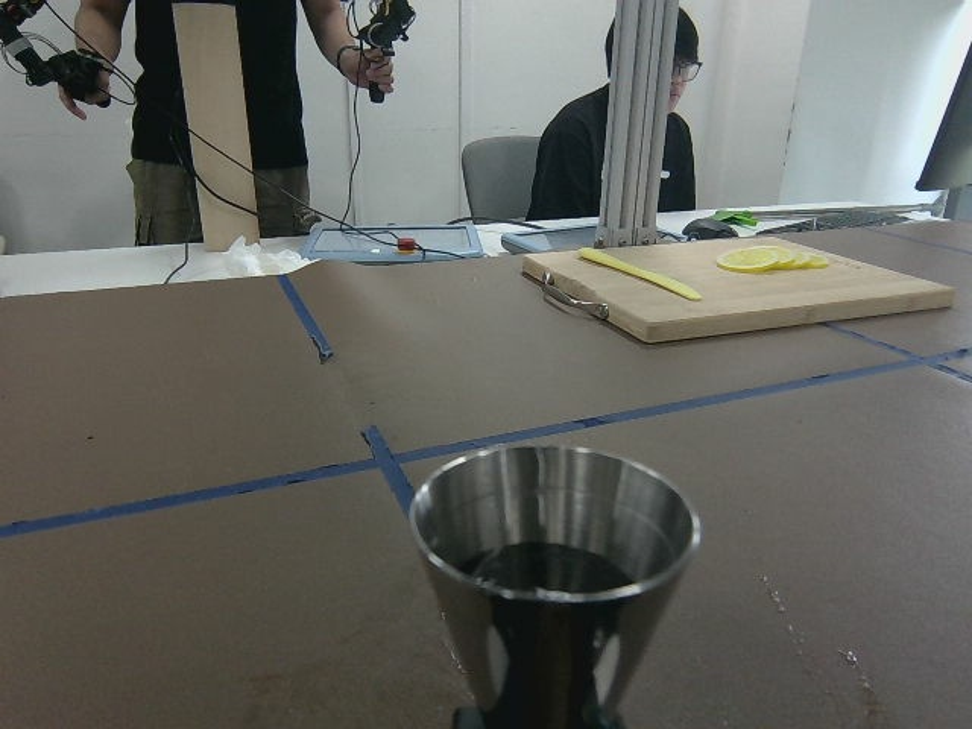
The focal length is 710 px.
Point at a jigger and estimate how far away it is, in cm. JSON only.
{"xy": [555, 547], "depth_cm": 19.8}
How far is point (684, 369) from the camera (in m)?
0.49
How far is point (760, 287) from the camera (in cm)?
63.0
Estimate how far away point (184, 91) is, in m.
1.14
